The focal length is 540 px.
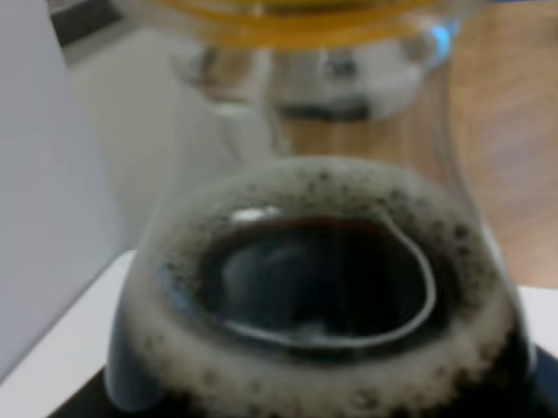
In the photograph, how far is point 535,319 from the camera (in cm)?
52.6

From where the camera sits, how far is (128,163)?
0.804 meters

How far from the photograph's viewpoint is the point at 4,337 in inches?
21.60

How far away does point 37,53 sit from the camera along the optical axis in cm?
55.6

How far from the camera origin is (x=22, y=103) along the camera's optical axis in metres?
0.540

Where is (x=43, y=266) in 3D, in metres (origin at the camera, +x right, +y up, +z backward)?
(-0.253, -0.062, -0.589)

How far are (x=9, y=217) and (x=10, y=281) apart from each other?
2.58 inches

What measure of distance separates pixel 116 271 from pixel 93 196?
95 millimetres

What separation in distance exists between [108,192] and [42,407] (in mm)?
280

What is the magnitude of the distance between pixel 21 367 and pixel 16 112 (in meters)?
0.249

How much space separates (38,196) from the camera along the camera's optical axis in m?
0.572

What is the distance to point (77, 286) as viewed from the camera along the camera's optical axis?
0.638 meters

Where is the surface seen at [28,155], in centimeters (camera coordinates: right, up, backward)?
(-25.2, 5.4, -55.3)

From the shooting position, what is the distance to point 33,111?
1.819 feet
